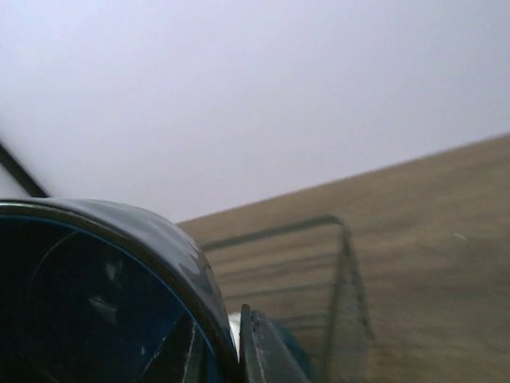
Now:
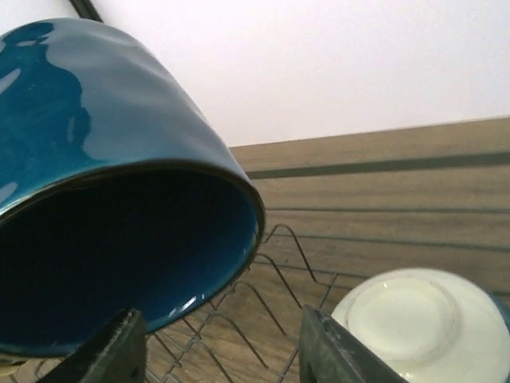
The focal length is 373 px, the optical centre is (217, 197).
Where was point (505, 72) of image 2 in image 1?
[304, 157]
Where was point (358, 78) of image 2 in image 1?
[215, 169]
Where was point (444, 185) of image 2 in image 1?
[279, 243]
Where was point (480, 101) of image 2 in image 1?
[297, 176]
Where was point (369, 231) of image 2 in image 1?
[232, 289]
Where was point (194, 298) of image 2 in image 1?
moved
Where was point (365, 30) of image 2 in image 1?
[210, 137]
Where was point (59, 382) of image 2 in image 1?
on the gripper
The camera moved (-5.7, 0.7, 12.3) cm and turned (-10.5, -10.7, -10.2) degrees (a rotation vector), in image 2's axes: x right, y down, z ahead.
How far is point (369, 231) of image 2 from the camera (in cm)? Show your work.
Same point in image 1: (232, 289)
Lens distortion: small
Without the rotation = (232, 289) rotated by (10.5, 10.7, 10.2) degrees = (291, 228)
Parallax in x = 291 − 369 = -78 px
Pixels from centre = 291 − 217 = 74 px
Depth = (focal length × move right − pixels from centre × move ahead) / parallax = (373 × (-5.7) − 74 × 12.3) / (-78) = (-2126.1 − 910.2) / (-78) = -3036.3 / (-78) = 38.9 cm
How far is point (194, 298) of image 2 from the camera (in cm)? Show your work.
Same point in image 1: it moved, so can't triangulate
Estimated depth ≈ 12.1 cm
